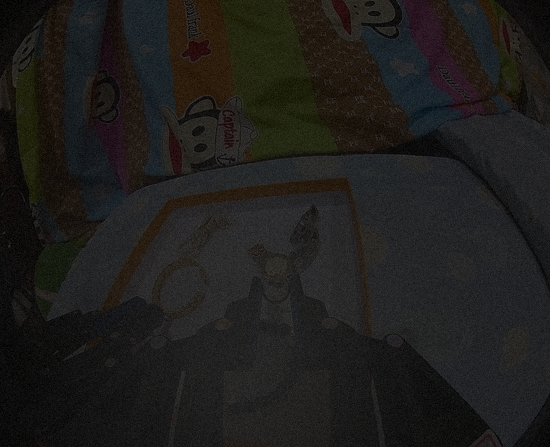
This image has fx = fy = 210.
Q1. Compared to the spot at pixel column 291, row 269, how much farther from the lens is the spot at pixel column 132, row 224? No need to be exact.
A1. 5 inches

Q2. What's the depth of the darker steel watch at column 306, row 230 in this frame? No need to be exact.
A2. 7 inches

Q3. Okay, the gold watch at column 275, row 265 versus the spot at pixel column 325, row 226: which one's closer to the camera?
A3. The gold watch at column 275, row 265

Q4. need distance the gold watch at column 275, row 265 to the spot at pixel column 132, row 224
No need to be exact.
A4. 10 inches

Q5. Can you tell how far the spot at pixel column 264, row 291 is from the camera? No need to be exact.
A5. 6 inches

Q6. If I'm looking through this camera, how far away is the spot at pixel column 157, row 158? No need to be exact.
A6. 16 inches

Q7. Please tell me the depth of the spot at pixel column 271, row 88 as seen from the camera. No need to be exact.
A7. 13 inches

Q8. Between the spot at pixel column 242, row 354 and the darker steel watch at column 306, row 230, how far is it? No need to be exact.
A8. 5 inches

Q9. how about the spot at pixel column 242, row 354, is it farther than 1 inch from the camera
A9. Yep

